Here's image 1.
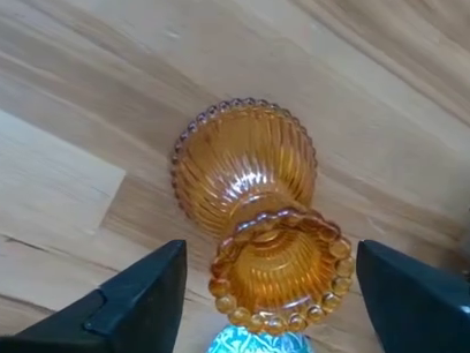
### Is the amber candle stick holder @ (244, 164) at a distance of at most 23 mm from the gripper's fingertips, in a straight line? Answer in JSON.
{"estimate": false}

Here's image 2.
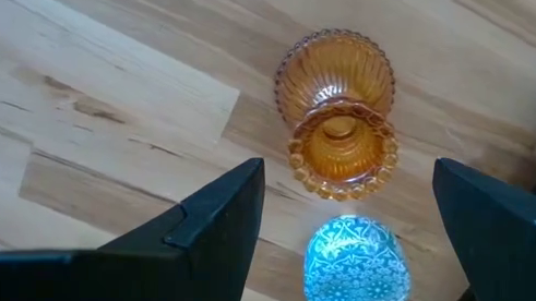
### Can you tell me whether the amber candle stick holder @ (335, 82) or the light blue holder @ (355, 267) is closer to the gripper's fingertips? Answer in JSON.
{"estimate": "amber candle stick holder"}

